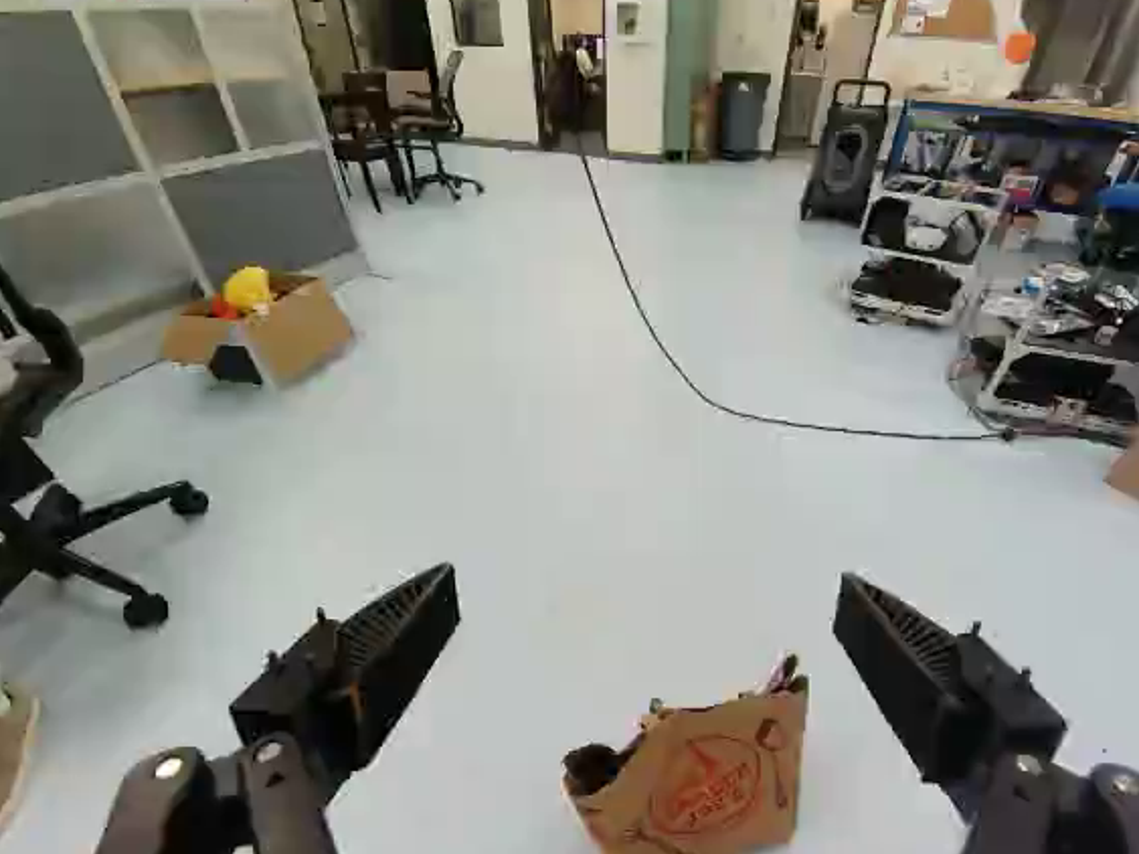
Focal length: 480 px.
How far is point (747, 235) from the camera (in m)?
3.78
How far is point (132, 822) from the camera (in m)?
0.09
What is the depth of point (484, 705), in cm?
100.3
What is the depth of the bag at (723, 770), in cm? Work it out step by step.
Actual size ≈ 33.4 cm
Edges: (586, 828), (801, 738)
Size in the image = √((801 − 586)² + (828 − 738)²) = 233 px
Depth = focal length × actual size / size in the image = 480 × 33.4 / 233 = 68.8 cm
